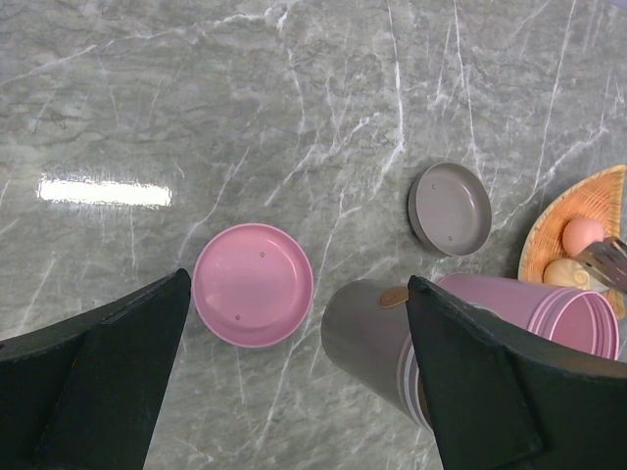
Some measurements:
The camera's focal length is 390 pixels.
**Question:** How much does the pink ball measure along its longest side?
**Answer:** 59 mm

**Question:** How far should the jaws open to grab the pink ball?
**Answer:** 41 mm

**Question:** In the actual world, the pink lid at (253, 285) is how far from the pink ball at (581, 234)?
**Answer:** 464 mm

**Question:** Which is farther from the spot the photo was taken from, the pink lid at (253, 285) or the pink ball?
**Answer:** the pink ball

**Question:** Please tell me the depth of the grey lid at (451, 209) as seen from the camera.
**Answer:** 462 mm

